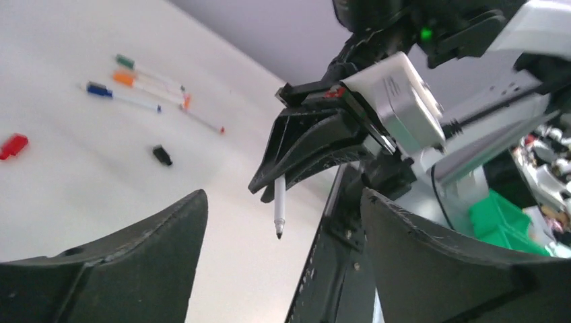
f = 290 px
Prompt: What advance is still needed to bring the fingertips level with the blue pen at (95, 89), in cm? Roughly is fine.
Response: 28 cm

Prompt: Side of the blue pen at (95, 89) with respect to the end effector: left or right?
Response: left

